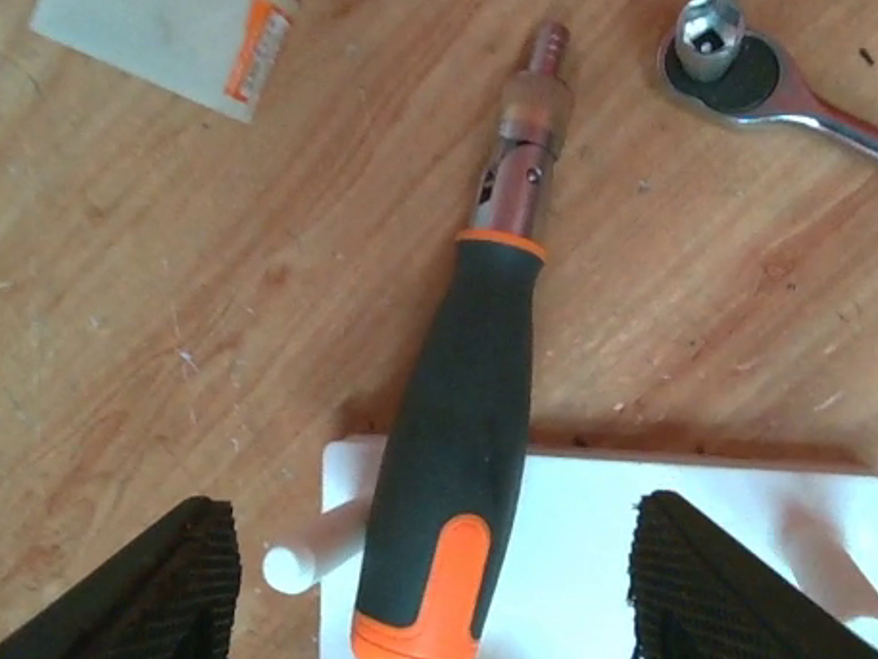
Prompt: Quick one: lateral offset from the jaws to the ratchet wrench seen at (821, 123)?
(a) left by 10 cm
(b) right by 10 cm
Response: (b)

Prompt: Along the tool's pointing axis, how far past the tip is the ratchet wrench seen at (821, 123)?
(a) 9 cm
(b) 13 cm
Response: (b)

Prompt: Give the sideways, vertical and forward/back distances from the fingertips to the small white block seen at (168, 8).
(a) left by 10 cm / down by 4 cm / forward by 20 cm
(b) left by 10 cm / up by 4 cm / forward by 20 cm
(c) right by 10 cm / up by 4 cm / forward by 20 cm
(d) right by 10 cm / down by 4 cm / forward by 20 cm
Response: (b)

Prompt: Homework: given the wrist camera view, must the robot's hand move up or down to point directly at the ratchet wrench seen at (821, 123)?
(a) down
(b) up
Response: (b)

